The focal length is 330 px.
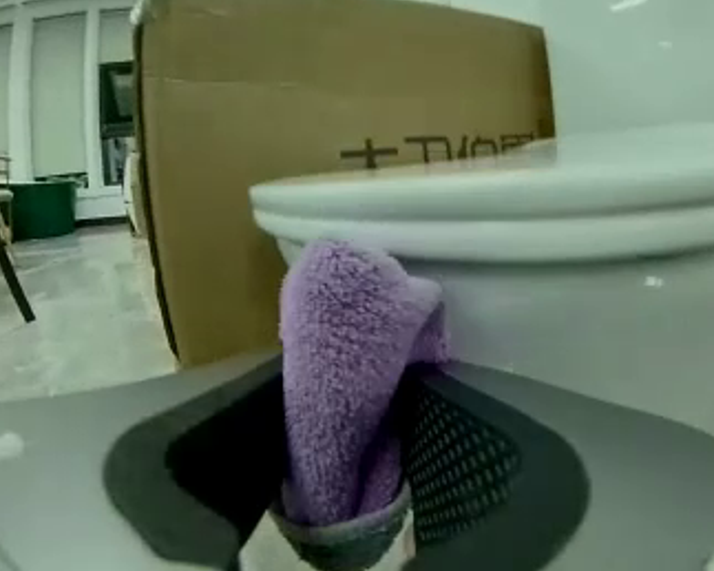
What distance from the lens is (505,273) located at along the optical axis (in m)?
0.103

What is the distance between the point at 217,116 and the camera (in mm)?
318

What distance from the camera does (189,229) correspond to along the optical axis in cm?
34.7

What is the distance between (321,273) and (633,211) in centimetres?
8.1

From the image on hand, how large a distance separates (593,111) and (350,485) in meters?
0.537

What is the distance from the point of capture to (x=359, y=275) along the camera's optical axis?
87 mm

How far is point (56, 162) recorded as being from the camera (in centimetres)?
289.0

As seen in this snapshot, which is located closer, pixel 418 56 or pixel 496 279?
pixel 496 279

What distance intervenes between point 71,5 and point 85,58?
0.744 meters

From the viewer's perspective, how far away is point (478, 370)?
0.313 ft

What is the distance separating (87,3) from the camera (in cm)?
229.2

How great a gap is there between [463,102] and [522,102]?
128 mm

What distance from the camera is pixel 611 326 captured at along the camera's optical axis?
89mm

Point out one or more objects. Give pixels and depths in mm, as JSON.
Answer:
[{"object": "toilet", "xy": [620, 260], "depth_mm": 75}, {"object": "cloth", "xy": [350, 366], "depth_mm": 89}]

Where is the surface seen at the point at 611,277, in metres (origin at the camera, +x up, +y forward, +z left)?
(-0.002, 0.080, -0.069)

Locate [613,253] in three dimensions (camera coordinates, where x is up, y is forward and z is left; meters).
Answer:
(0.004, 0.073, -0.065)

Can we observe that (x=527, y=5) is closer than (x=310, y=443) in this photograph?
No

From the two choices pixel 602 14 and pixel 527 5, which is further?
pixel 527 5
